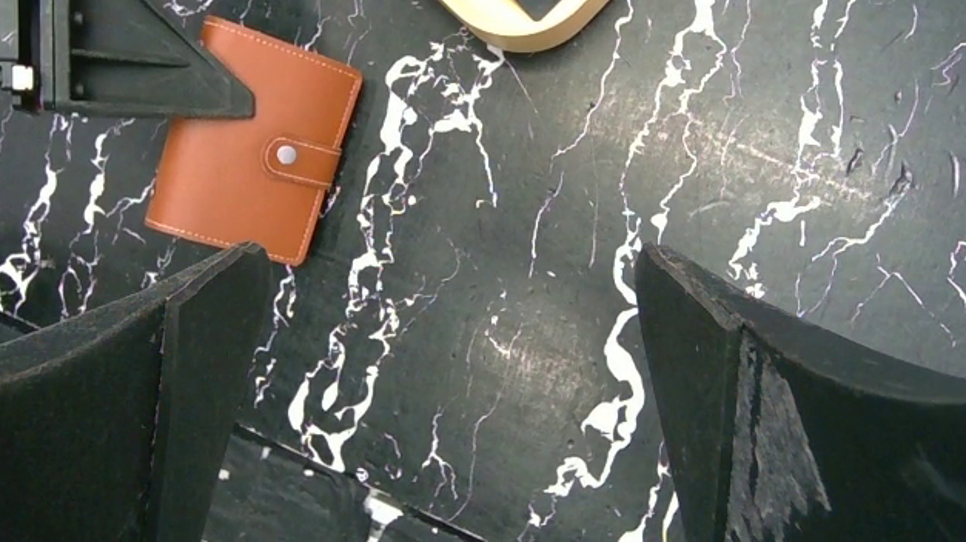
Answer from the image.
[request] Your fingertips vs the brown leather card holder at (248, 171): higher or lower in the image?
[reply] lower
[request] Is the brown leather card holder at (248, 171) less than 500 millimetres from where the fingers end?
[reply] yes
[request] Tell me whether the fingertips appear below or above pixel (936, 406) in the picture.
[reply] above
